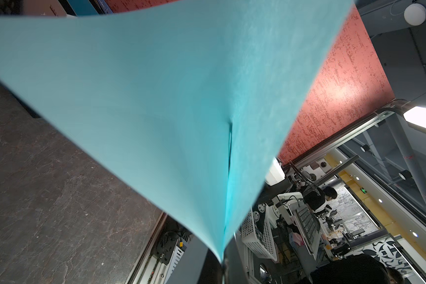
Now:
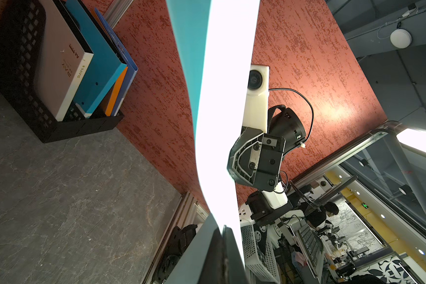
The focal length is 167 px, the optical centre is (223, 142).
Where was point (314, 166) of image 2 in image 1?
[315, 147]
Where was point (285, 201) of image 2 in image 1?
[282, 177]
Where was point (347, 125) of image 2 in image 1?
[352, 104]
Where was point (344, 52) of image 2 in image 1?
[354, 23]
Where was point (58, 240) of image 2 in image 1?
[54, 214]
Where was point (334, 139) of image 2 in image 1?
[338, 118]
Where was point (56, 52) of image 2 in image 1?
[36, 15]
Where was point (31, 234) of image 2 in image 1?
[26, 208]
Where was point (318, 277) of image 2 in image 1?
[314, 254]
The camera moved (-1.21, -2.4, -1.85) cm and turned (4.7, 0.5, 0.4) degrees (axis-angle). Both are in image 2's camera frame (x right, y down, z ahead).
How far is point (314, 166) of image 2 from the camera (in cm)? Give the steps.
In image 1: (315, 147)
Lens distortion: small
Without the rotation = (315, 147) rotated by (-4.7, -0.5, -0.4) degrees = (314, 160)
Disparity in y = 160 − 166 = -6 px, too small to triangulate
Depth by eye ≈ 78.8 cm
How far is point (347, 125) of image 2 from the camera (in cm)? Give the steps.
In image 1: (352, 104)
Lens distortion: small
Without the rotation = (352, 104) rotated by (-4.7, -0.5, -0.4) degrees = (348, 118)
Disparity in y = 118 − 125 = -7 px, too small to triangulate
Depth by eye ≈ 71.6 cm
